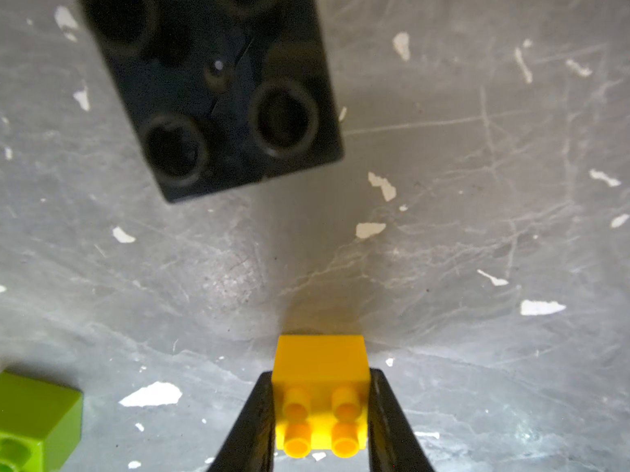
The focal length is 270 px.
(1) To tow the yellow brick at pixel (x=322, y=369) over to the green brick at pixel (x=13, y=430), which way should the robot drag it, right or left?
Solution: left
(2) To shift the view from the green brick at pixel (x=13, y=430) toward the yellow brick at pixel (x=322, y=369), should the camera pan left or right?
Solution: right
